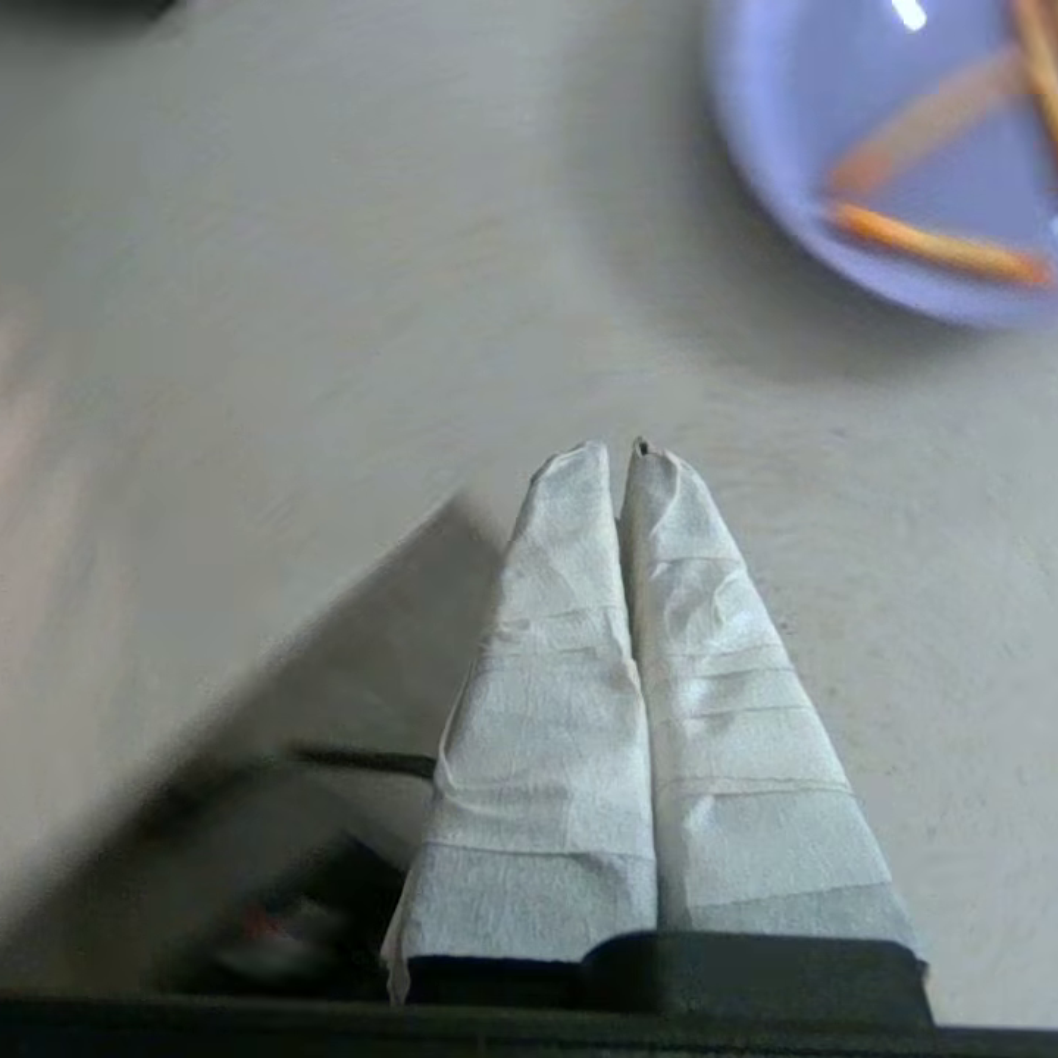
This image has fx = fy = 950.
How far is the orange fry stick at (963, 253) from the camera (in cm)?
37.0
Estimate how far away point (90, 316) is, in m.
0.358
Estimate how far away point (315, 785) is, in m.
0.366
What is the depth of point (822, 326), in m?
0.367
